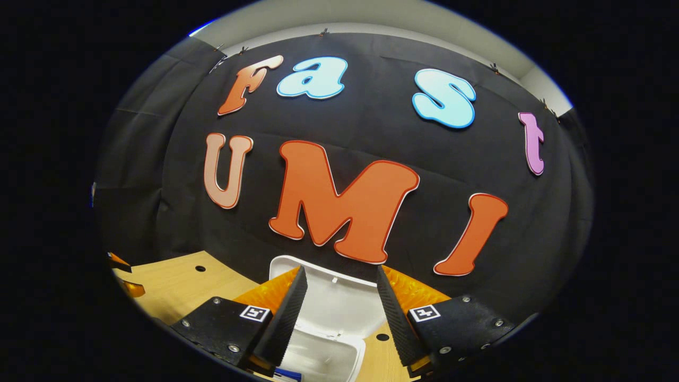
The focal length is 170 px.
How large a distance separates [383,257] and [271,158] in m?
0.43

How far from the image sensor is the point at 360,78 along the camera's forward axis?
1.129 ft

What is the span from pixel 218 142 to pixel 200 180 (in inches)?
8.88

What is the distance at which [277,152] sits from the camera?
42.7 cm

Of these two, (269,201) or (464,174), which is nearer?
(464,174)

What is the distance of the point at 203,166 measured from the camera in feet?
1.71

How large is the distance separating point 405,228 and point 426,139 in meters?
0.25

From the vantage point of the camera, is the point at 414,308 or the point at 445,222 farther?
the point at 445,222

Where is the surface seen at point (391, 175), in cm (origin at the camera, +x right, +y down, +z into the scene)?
(11.3, -5.3, 36.4)

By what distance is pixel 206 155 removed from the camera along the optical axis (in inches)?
19.88

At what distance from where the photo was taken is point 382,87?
0.34 metres

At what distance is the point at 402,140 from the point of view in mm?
351

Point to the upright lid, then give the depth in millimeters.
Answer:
[329,303], 188 millimeters

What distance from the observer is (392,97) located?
0.34 meters

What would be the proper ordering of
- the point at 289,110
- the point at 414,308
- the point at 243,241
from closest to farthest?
1. the point at 414,308
2. the point at 289,110
3. the point at 243,241

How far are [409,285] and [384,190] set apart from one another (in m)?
0.29

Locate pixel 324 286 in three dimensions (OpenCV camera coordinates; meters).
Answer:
(-0.020, 0.129, 0.184)

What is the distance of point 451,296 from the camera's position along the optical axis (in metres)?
0.39
